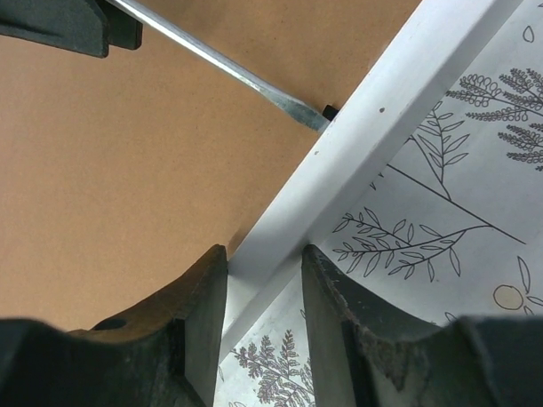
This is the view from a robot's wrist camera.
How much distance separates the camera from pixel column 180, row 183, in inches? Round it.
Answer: 7 in
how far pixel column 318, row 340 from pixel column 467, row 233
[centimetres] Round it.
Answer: 7 cm
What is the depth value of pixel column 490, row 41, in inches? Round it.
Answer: 5 in
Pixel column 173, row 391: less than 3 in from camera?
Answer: yes
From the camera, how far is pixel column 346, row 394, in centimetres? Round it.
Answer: 6 cm
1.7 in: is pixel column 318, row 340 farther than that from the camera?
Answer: yes
